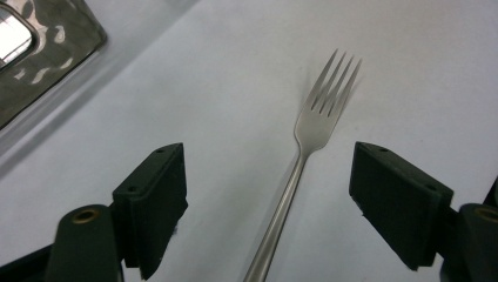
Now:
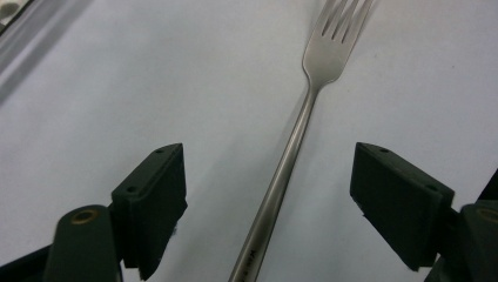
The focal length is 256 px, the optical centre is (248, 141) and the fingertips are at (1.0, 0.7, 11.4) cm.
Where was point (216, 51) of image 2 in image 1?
[221, 117]
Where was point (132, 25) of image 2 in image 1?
[151, 92]
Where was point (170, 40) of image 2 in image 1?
[182, 106]
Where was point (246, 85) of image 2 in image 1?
[245, 148]
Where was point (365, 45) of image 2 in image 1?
[348, 119]
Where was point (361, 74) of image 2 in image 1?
[344, 143]
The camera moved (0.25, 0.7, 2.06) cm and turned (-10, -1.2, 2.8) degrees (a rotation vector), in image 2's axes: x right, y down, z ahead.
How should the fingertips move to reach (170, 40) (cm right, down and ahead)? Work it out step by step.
In image 1: (182, 106)
Lens distortion: small
Corrected for the turn = (182, 106) rotated by (10, 1.2, -2.8) degrees = (182, 63)
Disparity in y = 63 − 40 = 23 px
Pixels from centre = 63 − 141 = -78 px
Depth = (focal length × move down − pixels from centre × move ahead) / disparity = (256 × 0.7 − (-78) × 2.06) / 23 = (179.2 − (-160.68)) / 23 = 339.88 / 23 = 14.8 cm
Right of the camera = (x − centre x) × depth / focal length = (170 − 248) × 14.8 / 256 = -4.5 cm
Down from the camera = (y − centre y) × depth / focal length = (40 − 141) × 14.8 / 256 = -5.8 cm
Offset = (right, down, depth) − fingertips = (-4.5, -5.8, 14.8) − (1.0, 0.7, 11.4) = (-5.5, -6.5, 3.4) cm
Would closing now pinch that exact spot? no
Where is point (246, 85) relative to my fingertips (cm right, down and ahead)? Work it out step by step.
In image 1: (245, 148)
Lens distortion: small
Corrected for the turn = (245, 148) rotated by (10, 1.2, -2.8) degrees = (250, 103)
Disparity in y = 103 − 85 = 18 px
Pixels from centre = 103 − 141 = -38 px
Depth = (focal length × move down − pixels from centre × move ahead) / disparity = (256 × 0.7 − (-38) × 2.06) / 18 = (179.2 − (-78.28)) / 18 = 257.48 / 18 = 14.3 cm
Right of the camera = (x − centre x) × depth / focal length = (246 − 248) × 14.3 / 256 = -0.1 cm
Down from the camera = (y − centre y) × depth / focal length = (85 − 141) × 14.3 / 256 = -3.1 cm
Offset = (right, down, depth) − fingertips = (-0.1, -3.1, 14.3) − (1.0, 0.7, 11.4) = (-1.1, -3.8, 2.9) cm
Would closing now pinch that exact spot? no
